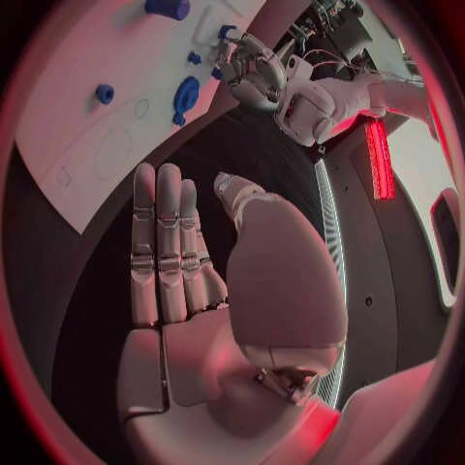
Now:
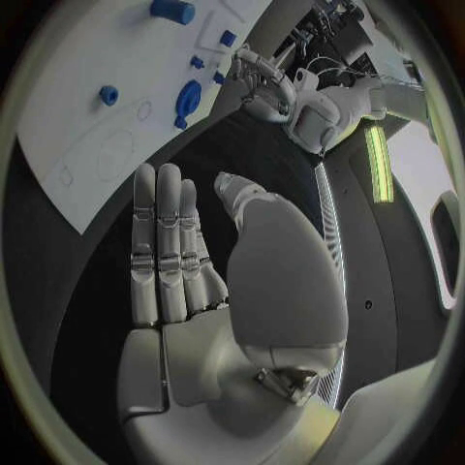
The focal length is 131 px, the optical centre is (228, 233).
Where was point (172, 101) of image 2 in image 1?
[170, 97]
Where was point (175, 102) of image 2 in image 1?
[173, 98]
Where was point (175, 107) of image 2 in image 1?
[173, 103]
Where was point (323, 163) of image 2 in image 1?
[323, 160]
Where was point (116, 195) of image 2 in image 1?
[115, 194]
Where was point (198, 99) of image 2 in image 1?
[196, 95]
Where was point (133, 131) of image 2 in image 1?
[130, 129]
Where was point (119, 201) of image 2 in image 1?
[118, 200]
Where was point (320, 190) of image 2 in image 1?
[320, 188]
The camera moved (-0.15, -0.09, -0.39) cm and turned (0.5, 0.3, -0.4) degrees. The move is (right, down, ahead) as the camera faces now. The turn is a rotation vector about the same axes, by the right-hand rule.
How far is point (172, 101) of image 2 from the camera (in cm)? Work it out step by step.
Same point in image 1: (170, 97)
Lens distortion: too large to triangulate
Estimated depth ~ 16.6 cm
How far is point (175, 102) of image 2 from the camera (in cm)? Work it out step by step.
Same point in image 1: (173, 98)
Lens distortion: too large to triangulate
Estimated depth ~ 17.4 cm
